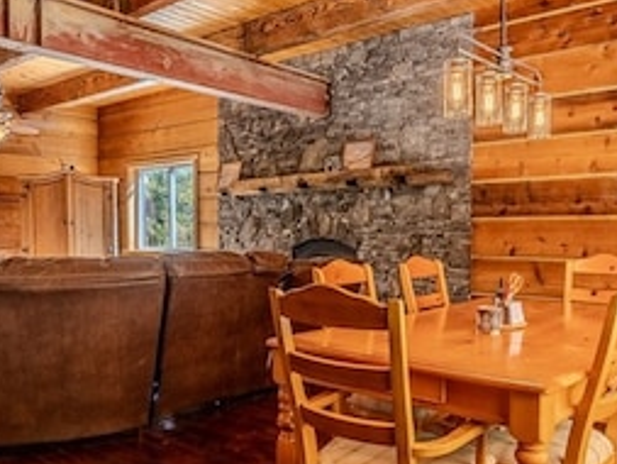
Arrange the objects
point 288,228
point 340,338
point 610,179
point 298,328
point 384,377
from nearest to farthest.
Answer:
1. point 384,377
2. point 340,338
3. point 298,328
4. point 610,179
5. point 288,228

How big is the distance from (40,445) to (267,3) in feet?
11.7

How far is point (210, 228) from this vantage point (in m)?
7.28

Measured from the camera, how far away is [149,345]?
319cm

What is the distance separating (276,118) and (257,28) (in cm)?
128

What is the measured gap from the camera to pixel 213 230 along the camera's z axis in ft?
23.8

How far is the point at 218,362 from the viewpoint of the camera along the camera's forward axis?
3.59m

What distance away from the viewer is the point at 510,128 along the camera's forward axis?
2.44m

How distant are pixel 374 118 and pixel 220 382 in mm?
2933

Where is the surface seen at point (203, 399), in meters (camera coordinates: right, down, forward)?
(-0.60, 0.98, 3.56)

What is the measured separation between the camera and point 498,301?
2443mm

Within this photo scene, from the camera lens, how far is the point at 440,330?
7.57 feet

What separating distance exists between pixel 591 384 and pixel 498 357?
0.91ft

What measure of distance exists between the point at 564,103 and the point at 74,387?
371 centimetres

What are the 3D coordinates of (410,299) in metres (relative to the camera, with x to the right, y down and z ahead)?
(0.49, 0.32, 2.88)

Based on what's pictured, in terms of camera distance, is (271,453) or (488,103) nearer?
(488,103)

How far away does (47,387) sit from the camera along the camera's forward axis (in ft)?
9.79

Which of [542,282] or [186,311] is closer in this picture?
[186,311]

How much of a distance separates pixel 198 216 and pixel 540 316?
523cm

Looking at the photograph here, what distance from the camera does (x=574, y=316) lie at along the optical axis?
9.02ft

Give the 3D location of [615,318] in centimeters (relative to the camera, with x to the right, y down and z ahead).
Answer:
(82, 23, 159)

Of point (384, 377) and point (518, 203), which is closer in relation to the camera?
point (384, 377)

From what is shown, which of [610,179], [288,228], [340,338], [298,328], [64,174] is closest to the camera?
[340,338]
